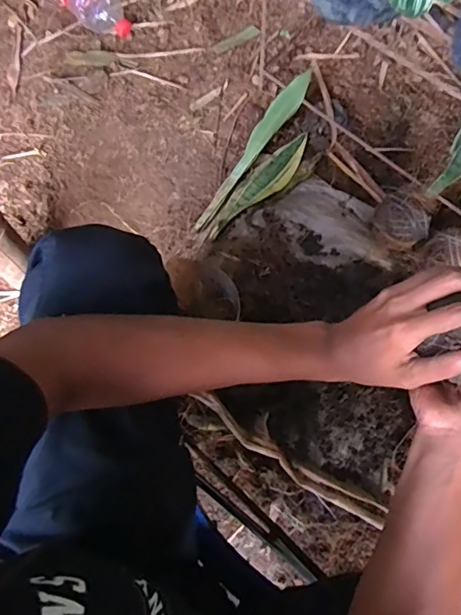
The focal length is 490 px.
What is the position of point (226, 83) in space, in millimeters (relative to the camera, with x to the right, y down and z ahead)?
(-9, -448, 982)

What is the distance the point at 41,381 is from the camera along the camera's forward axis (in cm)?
34.0

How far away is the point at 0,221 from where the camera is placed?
0.659m

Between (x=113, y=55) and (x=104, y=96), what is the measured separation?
0.097 meters

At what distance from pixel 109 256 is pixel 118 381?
0.378ft

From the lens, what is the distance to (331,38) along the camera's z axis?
99.2 cm

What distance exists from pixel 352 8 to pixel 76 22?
657 mm

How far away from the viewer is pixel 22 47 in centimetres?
101.3

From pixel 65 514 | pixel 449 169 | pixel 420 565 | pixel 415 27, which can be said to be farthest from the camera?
pixel 415 27

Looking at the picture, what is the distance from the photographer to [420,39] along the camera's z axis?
96.0 centimetres

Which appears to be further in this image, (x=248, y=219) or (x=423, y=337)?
(x=248, y=219)

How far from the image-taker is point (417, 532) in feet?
1.210

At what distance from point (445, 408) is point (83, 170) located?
799 millimetres

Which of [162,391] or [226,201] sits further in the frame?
[226,201]

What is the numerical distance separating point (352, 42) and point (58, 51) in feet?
1.974

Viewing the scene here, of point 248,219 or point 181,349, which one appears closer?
point 181,349

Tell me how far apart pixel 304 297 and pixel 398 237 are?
185mm

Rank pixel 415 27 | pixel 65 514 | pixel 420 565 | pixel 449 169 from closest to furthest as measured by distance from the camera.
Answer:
pixel 420 565
pixel 65 514
pixel 449 169
pixel 415 27

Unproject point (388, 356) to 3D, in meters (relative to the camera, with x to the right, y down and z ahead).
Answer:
(0.129, 0.040, 0.400)

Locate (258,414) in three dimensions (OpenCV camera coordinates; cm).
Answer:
(4.6, 17.2, 78.9)

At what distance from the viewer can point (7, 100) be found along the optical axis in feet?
3.208

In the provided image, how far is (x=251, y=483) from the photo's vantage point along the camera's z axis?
2.540ft

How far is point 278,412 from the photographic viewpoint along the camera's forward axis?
0.803 meters
